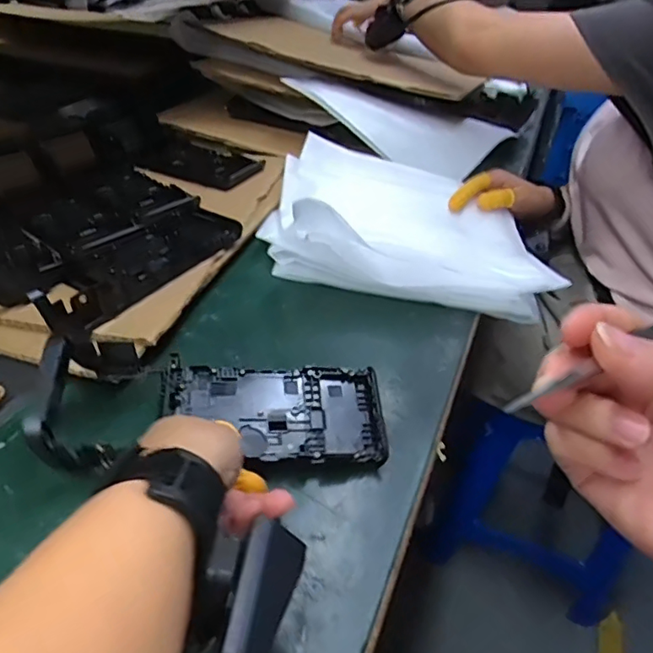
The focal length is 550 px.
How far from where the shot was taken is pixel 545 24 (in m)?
0.572

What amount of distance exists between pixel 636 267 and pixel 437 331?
36.3 cm

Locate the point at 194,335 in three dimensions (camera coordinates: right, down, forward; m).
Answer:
(-0.108, 0.007, 0.448)

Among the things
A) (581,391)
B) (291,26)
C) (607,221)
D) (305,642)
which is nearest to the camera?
(581,391)

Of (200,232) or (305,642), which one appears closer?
(305,642)

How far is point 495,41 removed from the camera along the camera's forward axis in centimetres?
61.2

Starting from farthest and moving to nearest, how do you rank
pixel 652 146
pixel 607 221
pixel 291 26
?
pixel 291 26 → pixel 607 221 → pixel 652 146

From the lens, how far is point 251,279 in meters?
0.516

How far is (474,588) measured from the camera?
108.3 centimetres

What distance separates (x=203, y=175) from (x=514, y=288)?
1.218 ft

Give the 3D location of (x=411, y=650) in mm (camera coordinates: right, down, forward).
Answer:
(170, 651, 1104)

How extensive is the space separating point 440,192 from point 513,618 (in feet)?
2.784

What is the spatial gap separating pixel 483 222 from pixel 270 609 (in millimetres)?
511

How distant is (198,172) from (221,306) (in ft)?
0.790

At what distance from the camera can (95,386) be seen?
0.392 m

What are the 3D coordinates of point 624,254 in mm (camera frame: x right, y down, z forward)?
(377, -91, 693)

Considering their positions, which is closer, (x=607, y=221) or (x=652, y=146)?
(x=652, y=146)

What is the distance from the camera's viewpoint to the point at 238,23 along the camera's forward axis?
2.897 ft

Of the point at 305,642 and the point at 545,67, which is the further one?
the point at 545,67

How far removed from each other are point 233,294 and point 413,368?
0.574 ft

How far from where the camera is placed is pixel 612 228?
691mm

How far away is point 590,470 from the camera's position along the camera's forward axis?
0.208m

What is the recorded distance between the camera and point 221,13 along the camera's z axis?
34.19 inches
